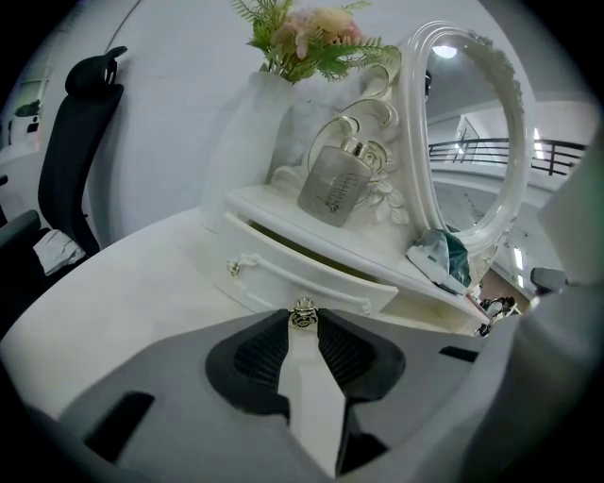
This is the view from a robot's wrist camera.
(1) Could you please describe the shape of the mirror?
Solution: The mirror is oval.
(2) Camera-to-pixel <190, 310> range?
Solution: 0.101 m
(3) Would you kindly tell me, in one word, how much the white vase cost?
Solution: Unknown
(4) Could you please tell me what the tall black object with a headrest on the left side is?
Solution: It is a black office chair.
